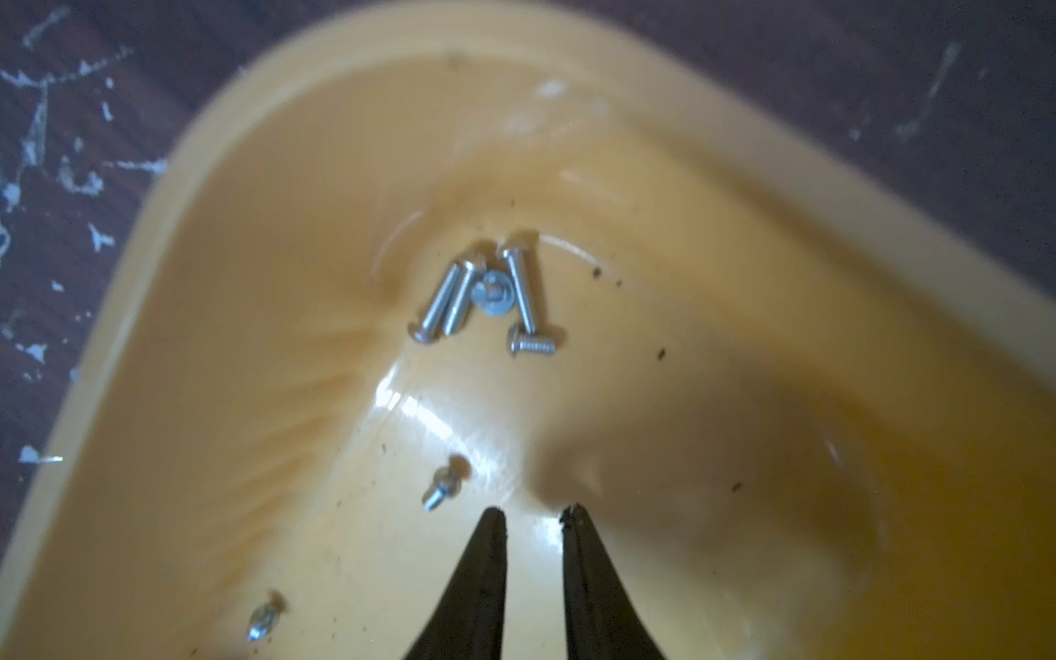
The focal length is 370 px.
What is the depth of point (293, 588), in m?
0.133
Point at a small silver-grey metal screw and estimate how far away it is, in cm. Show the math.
Pixel: (423, 331)
Edges: (416, 341), (459, 278)
Apparent span = √((459 - 416)² + (341 - 278)²) = 76 px
Actual span ≈ 2.3 cm
Distance from the camera = focal length × actual span / apparent span = 370 × 2.3 / 76 = 11.2 cm
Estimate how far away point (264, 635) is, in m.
0.132
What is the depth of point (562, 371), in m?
0.107
